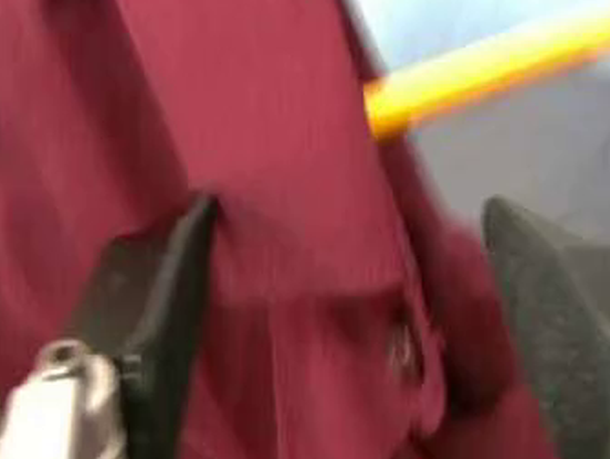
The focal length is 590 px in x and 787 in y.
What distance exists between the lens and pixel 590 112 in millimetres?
644

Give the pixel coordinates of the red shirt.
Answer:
(84, 110)

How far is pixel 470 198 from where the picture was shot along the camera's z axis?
63.2 cm

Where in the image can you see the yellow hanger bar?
(598, 28)

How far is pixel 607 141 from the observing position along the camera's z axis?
0.609 metres

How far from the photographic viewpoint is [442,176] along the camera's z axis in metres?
0.667
